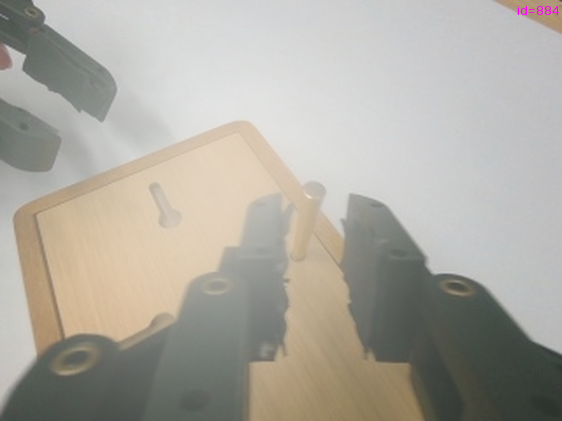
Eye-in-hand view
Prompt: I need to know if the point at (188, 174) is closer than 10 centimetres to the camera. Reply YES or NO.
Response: NO

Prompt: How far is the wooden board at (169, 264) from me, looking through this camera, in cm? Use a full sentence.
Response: From where the picture was taken, the wooden board at (169, 264) is about 15.0 centimetres away.

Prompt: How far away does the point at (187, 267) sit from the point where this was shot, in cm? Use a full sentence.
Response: Relative to the camera, the point at (187, 267) sits at a depth of 15.0 centimetres.

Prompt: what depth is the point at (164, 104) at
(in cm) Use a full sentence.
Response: Judging by eye, the point at (164, 104) is 23.7 centimetres from the camera.

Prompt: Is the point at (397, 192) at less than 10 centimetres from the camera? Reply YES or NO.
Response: NO

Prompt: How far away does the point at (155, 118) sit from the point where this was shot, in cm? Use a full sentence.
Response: In camera coordinates, the point at (155, 118) has a depth of 22.9 centimetres.

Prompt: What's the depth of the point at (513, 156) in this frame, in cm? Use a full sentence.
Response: The point at (513, 156) sits 21.1 centimetres from the camera.

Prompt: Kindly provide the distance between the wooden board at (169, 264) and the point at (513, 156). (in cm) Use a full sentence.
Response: The direct distance between the wooden board at (169, 264) and the point at (513, 156) works out to 19.0 centimetres.

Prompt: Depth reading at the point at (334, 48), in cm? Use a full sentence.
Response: Along the camera's viewing axis, the point at (334, 48) is 27.2 centimetres out.

